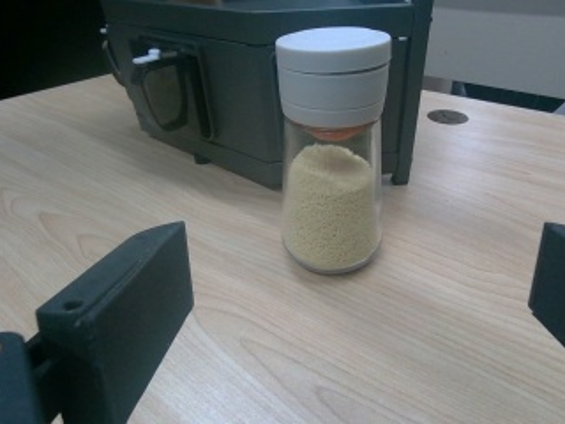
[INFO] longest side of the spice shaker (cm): 15.0
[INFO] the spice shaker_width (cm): 5.7
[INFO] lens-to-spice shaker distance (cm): 18.2
